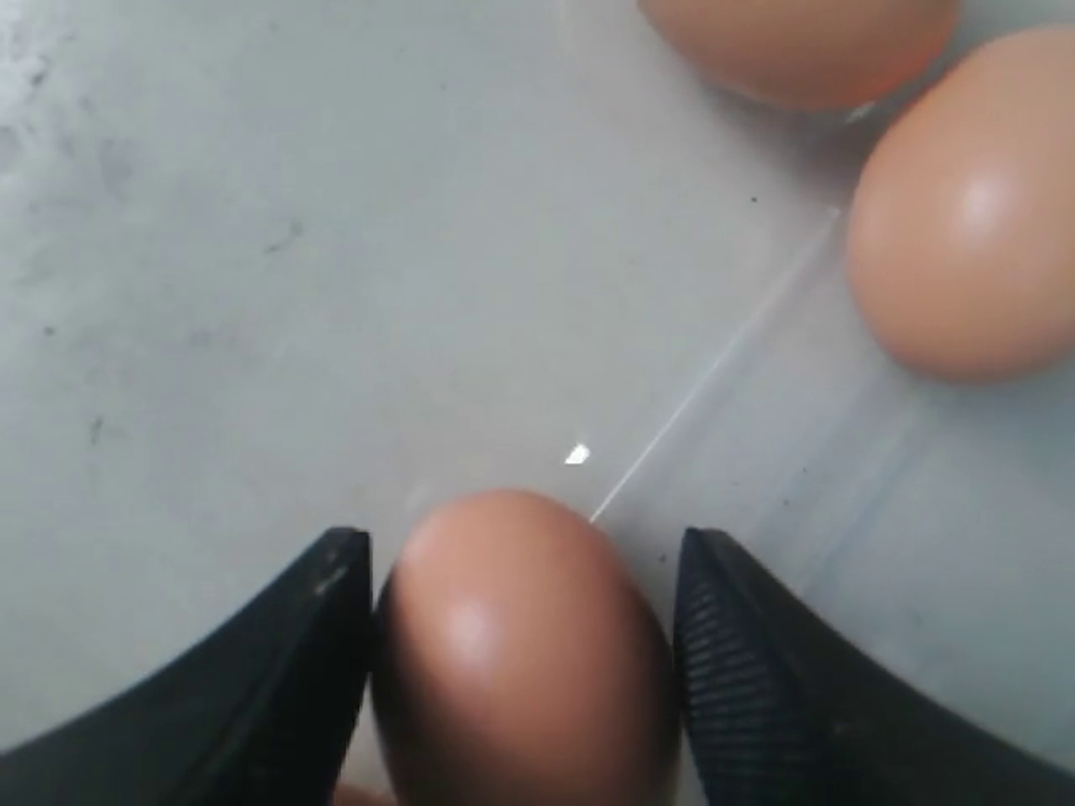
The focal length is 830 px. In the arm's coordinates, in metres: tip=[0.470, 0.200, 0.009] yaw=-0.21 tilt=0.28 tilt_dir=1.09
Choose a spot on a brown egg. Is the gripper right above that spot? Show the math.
Brown egg: at (524, 692)
Where the gripper would land: (531, 588)
Gap right in the image ≈ -0.003 m
Gap up in the image ≈ -0.005 m
Image right, in the arm's axes = (cos(yaw), sin(yaw)) = (cos(-0.21), sin(-0.21)) = (0.978, -0.208)
Image up, in the arm's axes = (-sin(yaw), cos(yaw)) = (0.208, 0.978)
Move = gap right × image right + gap up × image up = -0.003 × (0.978, -0.208) + (-0.005) × (0.208, 0.978) = (-0.004, -0.004) m
Target = tip + move = (0.470, 0.200) + (-0.004, -0.004) = (0.466, 0.196) m
Distance to move = √((-0.004)² + (-0.004)²) = 0.006 m
Lined up (within 0.02 m)? 0.006 < 0.02, so yes
